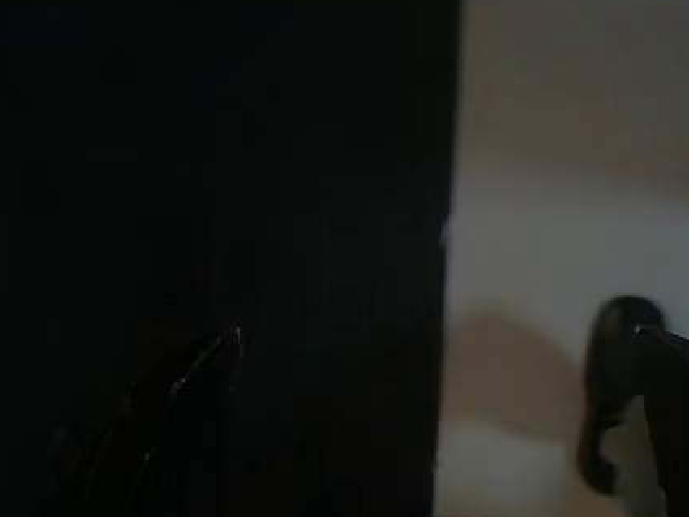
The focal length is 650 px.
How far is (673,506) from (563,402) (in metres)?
0.531

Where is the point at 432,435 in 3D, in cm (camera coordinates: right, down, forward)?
(8.5, 17.1, 61.7)

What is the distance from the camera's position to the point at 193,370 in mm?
93

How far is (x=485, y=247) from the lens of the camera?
0.607 m

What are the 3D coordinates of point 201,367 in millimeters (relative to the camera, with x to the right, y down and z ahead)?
(-21, 16, 95)

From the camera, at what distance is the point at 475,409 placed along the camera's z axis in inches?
23.94

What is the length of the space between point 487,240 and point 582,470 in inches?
9.23

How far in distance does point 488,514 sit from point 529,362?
0.504 feet

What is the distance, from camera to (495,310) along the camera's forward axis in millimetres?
605

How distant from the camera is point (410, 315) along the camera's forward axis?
0.621m

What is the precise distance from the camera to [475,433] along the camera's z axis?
60.8 cm

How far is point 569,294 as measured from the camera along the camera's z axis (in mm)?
591

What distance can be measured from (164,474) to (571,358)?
1.854 feet

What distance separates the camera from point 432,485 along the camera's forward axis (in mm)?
617

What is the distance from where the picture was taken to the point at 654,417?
10.0 cm

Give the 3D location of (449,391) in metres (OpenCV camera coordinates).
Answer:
(0.102, 0.128, 0.613)

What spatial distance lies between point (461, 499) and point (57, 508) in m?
0.593
